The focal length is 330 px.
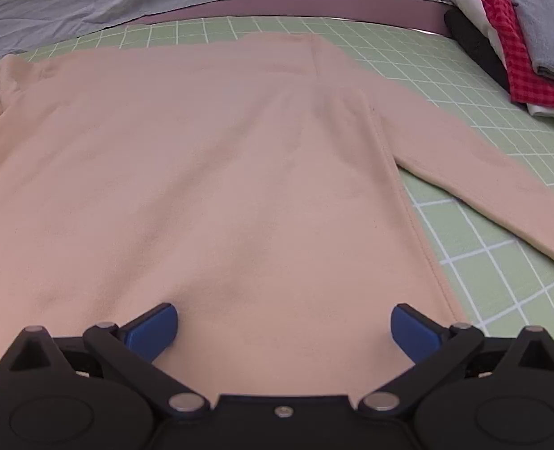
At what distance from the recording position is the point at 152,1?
383mm

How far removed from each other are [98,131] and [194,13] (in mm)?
296

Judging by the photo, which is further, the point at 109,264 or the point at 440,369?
the point at 109,264

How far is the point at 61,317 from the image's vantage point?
139mm

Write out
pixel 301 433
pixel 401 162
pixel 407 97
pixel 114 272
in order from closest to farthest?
pixel 301 433 → pixel 114 272 → pixel 401 162 → pixel 407 97

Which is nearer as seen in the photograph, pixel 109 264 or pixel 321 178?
pixel 109 264

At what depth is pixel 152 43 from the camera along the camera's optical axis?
35.3 cm

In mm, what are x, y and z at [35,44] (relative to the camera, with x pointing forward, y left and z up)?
(354, 372, 275)

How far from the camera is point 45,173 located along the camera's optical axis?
204 millimetres

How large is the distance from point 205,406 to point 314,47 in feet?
1.34

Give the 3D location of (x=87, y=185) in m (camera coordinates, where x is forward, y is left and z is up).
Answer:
(0.195, 0.126, 0.026)

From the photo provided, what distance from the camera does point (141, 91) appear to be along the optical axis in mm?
276

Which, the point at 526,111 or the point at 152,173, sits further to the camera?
the point at 526,111

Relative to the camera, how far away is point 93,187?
0.637 feet

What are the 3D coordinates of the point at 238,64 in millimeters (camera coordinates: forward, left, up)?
(321, 41, 169)

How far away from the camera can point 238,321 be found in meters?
0.15

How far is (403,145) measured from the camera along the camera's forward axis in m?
0.26

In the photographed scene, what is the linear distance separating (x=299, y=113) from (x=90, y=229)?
187mm

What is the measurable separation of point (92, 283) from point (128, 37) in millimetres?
368

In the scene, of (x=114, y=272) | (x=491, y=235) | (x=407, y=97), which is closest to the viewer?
(x=114, y=272)

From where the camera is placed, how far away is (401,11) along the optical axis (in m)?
0.49

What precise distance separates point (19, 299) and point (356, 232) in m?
0.20

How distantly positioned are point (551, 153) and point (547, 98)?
9.9 centimetres
